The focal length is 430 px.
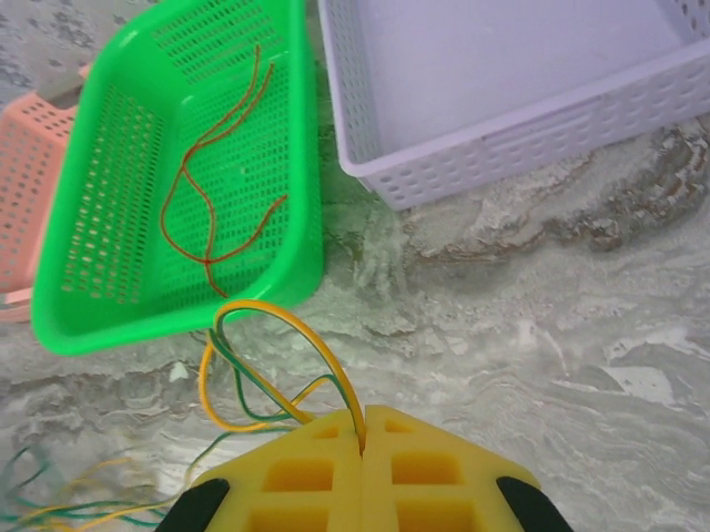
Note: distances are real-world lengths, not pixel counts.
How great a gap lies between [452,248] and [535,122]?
10.8 cm

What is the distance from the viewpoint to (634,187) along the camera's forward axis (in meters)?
0.29

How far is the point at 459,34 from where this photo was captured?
0.40m

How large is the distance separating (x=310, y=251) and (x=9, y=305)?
32.1 cm

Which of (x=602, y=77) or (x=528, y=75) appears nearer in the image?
(x=602, y=77)

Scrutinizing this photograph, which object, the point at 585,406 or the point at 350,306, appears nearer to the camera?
the point at 585,406

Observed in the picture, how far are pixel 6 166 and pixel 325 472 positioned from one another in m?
0.68

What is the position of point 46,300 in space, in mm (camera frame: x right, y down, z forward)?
(-259, 29, 358)

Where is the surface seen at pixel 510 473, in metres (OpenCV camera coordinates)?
(0.023, 0.031, 0.064)

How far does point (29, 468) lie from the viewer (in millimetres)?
430

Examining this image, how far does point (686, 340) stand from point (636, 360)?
0.03 meters

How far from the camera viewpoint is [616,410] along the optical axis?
0.25 metres

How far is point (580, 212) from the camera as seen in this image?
11.86 inches

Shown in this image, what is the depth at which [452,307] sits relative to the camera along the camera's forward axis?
1.033ft

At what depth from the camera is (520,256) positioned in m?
0.31

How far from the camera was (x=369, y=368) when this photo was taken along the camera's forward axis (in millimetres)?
323

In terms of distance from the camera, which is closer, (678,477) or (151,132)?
(678,477)
